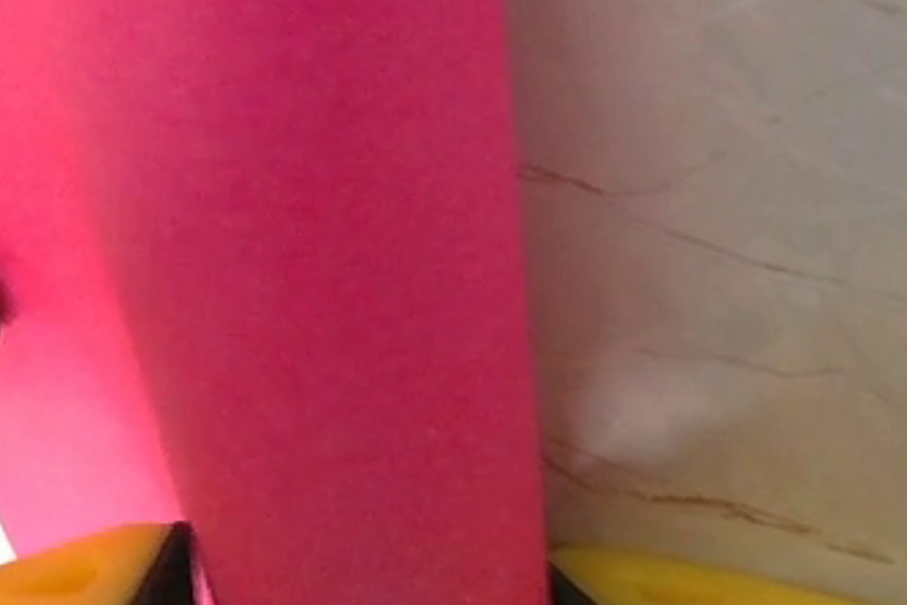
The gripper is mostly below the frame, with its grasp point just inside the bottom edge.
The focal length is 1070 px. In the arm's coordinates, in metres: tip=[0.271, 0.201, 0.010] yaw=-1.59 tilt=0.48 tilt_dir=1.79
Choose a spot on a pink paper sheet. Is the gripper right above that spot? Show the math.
Pink paper sheet: pixel (167, 50)
Going straight down, the gripper lands at: (378, 579)
Offset right in the image ≈ -0.010 m
Offset up in the image ≈ 0.052 m
Image right, in the arm's axes = (cos(yaw), sin(yaw)) = (cos(-1.59), sin(-1.59)) = (-0.019, -1.000)
Image up, in the arm's axes = (-sin(yaw), cos(yaw)) = (1.000, -0.019)
Move = offset right × image right + offset up × image up = -0.010 × (-0.019, -1.000) + 0.052 × (1.000, -0.019) = (0.052, 0.009) m
Target = tip + move = (0.271, 0.201) + (0.052, 0.009) = (0.323, 0.210) m
Length of the move = √(0.052² + 0.009²) = 0.053 m
Lined up (within 0.02 m)? 0.053 ≥ 0.02, so no
